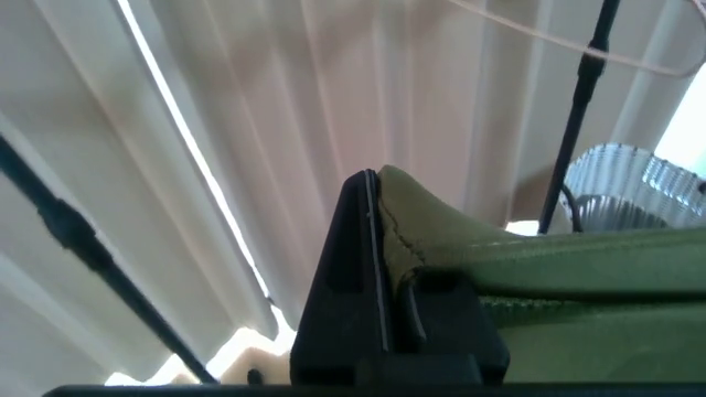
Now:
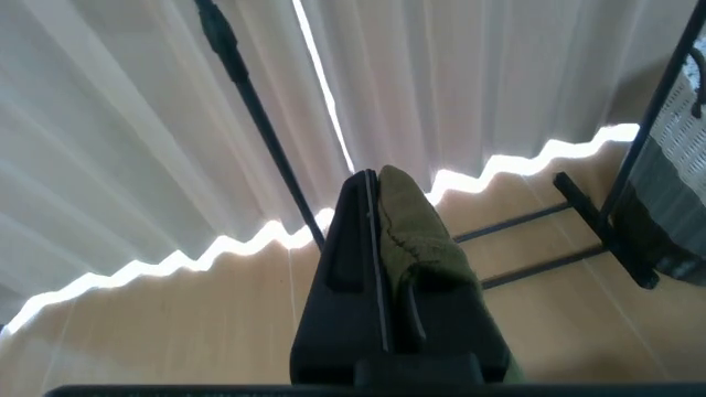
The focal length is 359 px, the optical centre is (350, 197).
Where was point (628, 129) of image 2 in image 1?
[529, 225]
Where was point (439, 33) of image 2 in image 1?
[345, 159]
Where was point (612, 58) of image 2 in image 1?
[507, 169]
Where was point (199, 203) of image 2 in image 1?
[87, 341]
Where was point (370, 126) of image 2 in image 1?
[283, 245]
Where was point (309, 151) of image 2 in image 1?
[218, 275]
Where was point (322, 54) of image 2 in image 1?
[224, 186]
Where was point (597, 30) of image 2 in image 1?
[490, 148]
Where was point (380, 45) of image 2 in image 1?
[286, 174]
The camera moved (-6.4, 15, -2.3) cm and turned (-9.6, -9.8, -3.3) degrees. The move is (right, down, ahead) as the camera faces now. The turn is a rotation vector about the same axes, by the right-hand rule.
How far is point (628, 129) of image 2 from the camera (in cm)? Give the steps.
Match in image 1: (529, 225)
Lens distortion: small
With the camera's turn undone = (529, 225) rotated by (9.6, 9.8, 3.3) degrees = (613, 178)
Parallax in y = 178 - 129 = 49 px
Pixels from centre = 178 - 197 = -19 px
Depth = (focal length · move down - pixels from centre · move ahead) / parallax = (359 · 15 - (-19) · (-2.3)) / 49 = (5385 - 43.7) / 49 = 5341.3 / 49 = 109.0 cm
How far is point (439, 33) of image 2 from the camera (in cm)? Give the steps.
Match in image 1: (345, 159)
Lens distortion: small
With the camera's turn undone = (345, 159) rotated by (9.6, 9.8, 3.3) degrees = (412, 97)
Parallax in y = 97 - 33 = 64 px
Pixels from centre = 97 - 197 = -100 px
Depth = (focal length · move down - pixels from centre · move ahead) / parallax = (359 · 15 - (-100) · (-2.3)) / 64 = (5385 - 230) / 64 = 5155 / 64 = 80.5 cm
